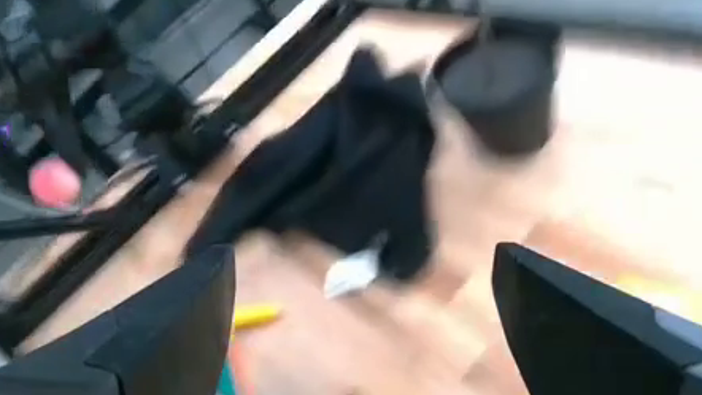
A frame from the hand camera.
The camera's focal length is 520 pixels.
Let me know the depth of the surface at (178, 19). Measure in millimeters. 3459 mm
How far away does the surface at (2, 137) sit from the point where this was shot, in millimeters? 326 mm
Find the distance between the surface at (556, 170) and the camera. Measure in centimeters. 50.7 cm
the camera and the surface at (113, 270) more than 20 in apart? yes
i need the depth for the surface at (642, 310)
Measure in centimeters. 7.7 cm
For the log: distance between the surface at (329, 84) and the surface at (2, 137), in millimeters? 503 mm
